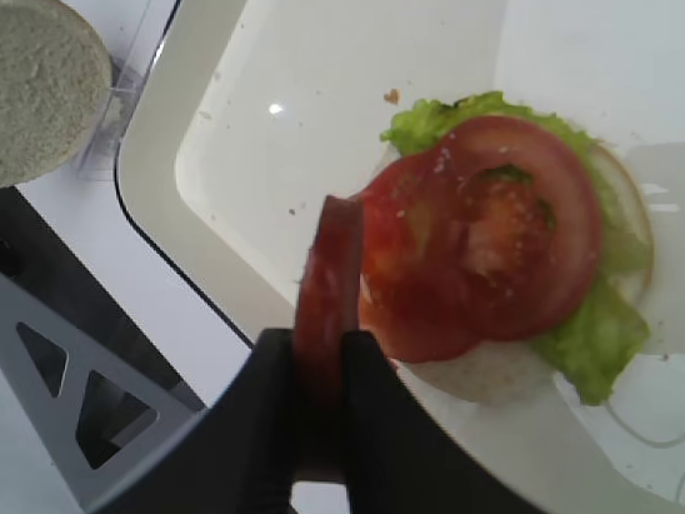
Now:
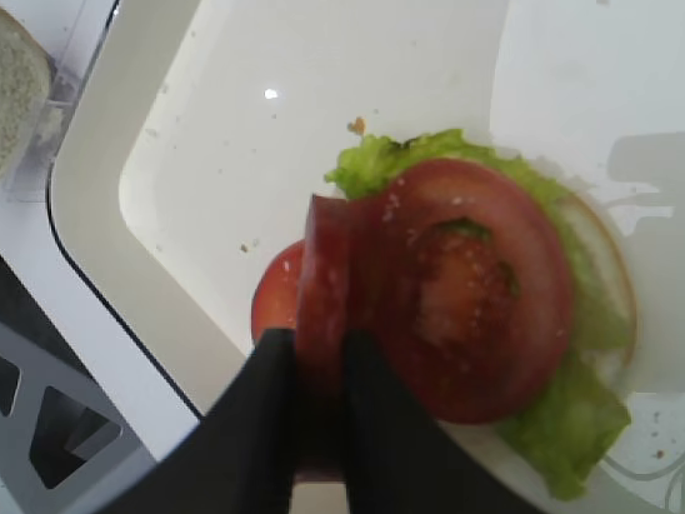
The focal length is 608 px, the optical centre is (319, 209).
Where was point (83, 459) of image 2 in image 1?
[119, 446]
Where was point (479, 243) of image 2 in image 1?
[520, 186]
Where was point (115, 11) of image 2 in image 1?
[176, 11]
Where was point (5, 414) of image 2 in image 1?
[54, 395]
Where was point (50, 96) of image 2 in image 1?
[112, 88]
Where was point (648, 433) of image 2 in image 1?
[667, 348]
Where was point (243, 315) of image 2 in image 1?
[297, 275]
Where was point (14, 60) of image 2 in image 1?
[82, 55]
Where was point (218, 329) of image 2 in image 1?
[273, 289]
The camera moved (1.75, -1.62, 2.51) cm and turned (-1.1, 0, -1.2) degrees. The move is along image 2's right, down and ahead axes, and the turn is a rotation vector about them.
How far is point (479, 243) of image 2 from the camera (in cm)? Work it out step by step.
Same point in image 1: (520, 186)
Lens distortion: small
Corrected for the turn = (520, 186) rotated by (1.1, 0, 1.2) degrees = (521, 179)
Disparity in y = 179 - 243 = -64 px
Pixels from centre = 179 - 209 = -30 px
Depth = (focal length * move down - pixels from centre * move ahead) / disparity = (608 * (-1.62) - (-30) * 2.51) / (-64) = (-984.96 - (-75.3)) / (-64) = -909.66 / (-64) = 14.2 cm
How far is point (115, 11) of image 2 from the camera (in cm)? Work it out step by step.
Same point in image 1: (176, 11)
Lens distortion: small
Corrected for the turn = (176, 11) rotated by (1.1, 0, 1.2) degrees = (179, -5)
Disparity in x = 179 - 115 = 64 px
Pixels from centre = 179 - 319 = -140 px
Depth = (focal length * move right - pixels from centre * move ahead) / disparity = (608 * 1.75 - (-140) * 2.51) / 64 = (1064 - (-351.4)) / 64 = 1415.4 / 64 = 22.1 cm
